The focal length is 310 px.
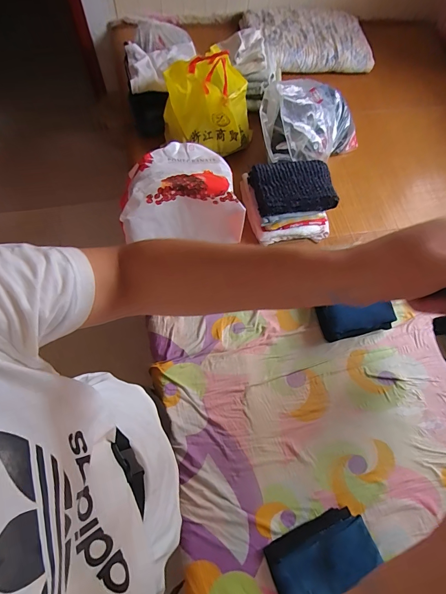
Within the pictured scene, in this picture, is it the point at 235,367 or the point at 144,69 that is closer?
the point at 235,367

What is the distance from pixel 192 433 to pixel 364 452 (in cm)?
51.3

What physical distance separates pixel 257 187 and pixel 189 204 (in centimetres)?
30.6

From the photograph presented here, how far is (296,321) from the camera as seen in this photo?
42.37 inches

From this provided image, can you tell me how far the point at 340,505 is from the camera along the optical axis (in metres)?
0.844

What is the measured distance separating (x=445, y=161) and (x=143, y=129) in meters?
1.379

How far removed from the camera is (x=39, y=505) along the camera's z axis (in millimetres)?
252

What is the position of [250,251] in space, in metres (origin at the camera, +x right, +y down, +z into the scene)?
(0.025, -0.039, 0.280)

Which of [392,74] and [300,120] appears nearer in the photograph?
[300,120]

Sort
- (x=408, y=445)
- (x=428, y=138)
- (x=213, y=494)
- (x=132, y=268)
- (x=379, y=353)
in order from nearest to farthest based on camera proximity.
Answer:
1. (x=132, y=268)
2. (x=213, y=494)
3. (x=408, y=445)
4. (x=379, y=353)
5. (x=428, y=138)

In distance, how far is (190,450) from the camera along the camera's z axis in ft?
2.805

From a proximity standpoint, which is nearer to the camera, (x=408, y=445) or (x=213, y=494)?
(x=213, y=494)

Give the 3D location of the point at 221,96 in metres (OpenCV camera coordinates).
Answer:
(-0.005, -0.661, 1.070)

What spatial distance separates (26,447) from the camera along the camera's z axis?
26.3 cm

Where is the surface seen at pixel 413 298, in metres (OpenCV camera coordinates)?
(0.143, 0.002, 0.238)

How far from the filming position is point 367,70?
5.210ft

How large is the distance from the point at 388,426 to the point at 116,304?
95.3 cm

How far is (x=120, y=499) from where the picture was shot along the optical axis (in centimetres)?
37.2

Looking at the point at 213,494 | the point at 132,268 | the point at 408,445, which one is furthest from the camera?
the point at 408,445

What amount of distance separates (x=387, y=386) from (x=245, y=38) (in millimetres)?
1454

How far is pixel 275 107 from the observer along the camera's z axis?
110.2cm

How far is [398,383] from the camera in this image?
100.8 cm

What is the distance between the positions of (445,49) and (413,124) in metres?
0.467
